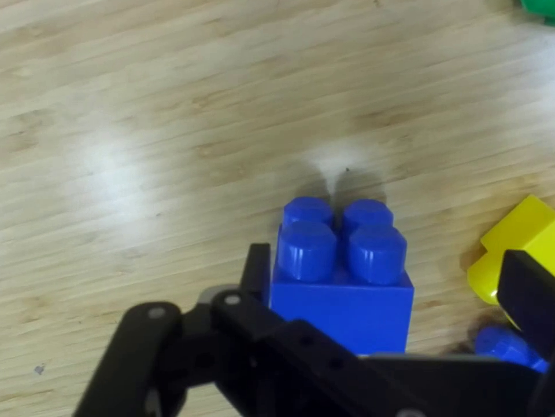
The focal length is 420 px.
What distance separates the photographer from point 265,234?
0.24 m

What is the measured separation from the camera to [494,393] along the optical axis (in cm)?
8.3

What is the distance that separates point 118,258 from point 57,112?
87 mm

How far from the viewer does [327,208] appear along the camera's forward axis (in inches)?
8.38

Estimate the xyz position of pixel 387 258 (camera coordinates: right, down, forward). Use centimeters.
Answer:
(4.7, 2.1, 17.8)

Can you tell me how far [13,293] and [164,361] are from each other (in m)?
0.23

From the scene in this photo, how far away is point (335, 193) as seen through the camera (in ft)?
0.76

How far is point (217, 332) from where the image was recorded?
11.2cm

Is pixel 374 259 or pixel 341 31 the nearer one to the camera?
pixel 374 259

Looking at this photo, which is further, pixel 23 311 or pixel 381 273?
pixel 23 311

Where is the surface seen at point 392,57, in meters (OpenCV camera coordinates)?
(0.056, -0.073, 0.201)

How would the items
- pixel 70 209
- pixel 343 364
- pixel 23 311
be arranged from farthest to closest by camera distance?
1. pixel 23 311
2. pixel 70 209
3. pixel 343 364

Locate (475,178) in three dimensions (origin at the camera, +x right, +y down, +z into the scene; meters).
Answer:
(0.107, -0.016, 0.221)

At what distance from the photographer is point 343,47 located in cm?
20.2

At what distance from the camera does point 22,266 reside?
265 millimetres

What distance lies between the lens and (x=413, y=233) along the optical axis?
236 millimetres

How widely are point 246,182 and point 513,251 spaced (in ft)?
0.45

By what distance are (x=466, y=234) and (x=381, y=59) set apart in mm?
109

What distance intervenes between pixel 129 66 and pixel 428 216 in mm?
174

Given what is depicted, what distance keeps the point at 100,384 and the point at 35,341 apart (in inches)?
9.44

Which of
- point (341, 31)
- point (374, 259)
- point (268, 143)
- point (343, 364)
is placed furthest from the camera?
point (268, 143)

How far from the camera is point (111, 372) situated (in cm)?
8.9
